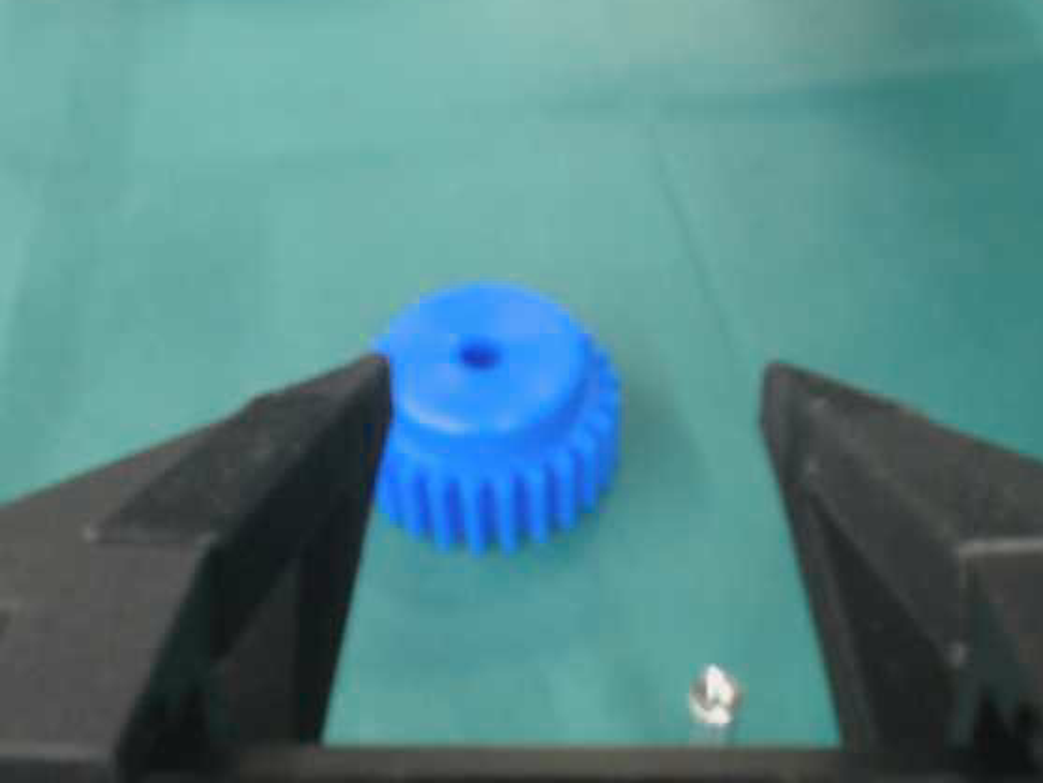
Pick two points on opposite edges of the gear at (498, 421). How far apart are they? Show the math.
Real size ≈ 7.8 cm
Endpoints: (497, 548), (501, 284)
Apparent size = √((501 - 497)² + (548 - 284)²) = 264 px
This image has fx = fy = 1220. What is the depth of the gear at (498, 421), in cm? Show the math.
Depth = focal length · real size / apparent size = 1220 · 7.8 / 264 = 36.0 cm
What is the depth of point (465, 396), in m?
0.33
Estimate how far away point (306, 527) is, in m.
0.12
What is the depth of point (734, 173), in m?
0.48
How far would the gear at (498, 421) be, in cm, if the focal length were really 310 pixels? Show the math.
Depth = focal length · real size / apparent size = 310 · 7.8 / 264 = 9.2 cm
